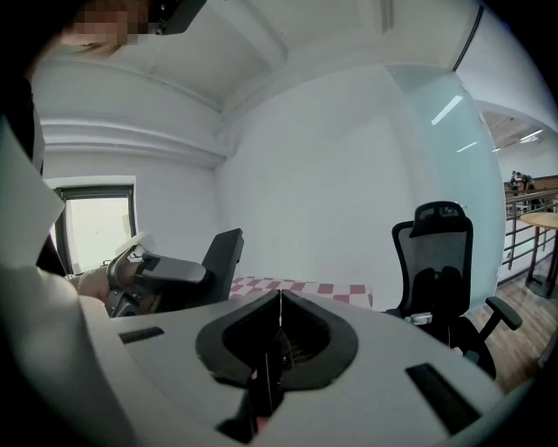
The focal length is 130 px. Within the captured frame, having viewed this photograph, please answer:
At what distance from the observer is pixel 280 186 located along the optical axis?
50.25 inches

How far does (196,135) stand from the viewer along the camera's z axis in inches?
56.71

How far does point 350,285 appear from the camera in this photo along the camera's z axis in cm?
53.1

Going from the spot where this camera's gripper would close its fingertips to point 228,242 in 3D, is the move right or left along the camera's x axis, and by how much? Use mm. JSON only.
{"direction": "left", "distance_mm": 60}

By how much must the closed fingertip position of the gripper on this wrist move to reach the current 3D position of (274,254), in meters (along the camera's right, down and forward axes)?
(-0.055, 0.270, 1.306)

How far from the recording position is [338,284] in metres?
0.562

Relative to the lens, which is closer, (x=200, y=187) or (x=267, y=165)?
(x=267, y=165)

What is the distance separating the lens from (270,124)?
4.061 ft

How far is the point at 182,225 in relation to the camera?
4.363 ft

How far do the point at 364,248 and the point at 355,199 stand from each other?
411 millimetres

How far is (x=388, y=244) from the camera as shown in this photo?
0.879 metres

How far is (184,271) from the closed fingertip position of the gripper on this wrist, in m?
0.086

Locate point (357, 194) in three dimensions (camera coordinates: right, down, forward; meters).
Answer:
(0.626, -0.246, 0.954)

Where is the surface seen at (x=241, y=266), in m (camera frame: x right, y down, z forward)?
(-0.526, 0.567, 1.702)

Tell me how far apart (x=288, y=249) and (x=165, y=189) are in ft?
4.975

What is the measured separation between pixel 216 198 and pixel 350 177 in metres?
1.700

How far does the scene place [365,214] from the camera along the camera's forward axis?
94.6 cm

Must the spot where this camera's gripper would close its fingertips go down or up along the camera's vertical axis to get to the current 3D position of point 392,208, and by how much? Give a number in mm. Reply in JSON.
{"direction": "up", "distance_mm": 182}

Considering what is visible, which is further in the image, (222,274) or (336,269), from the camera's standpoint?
(336,269)

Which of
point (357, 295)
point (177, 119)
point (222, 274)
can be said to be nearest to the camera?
point (222, 274)

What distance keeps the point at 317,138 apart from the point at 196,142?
1274 millimetres

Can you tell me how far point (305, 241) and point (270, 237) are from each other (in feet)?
1.271

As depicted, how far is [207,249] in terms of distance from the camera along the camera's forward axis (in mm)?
1567

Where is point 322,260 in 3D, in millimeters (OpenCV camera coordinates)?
(390, 330, 1164)

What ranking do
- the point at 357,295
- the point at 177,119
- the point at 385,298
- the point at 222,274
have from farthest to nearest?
1. the point at 177,119
2. the point at 385,298
3. the point at 357,295
4. the point at 222,274

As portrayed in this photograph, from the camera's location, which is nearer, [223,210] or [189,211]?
[189,211]

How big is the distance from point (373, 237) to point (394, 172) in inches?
21.50
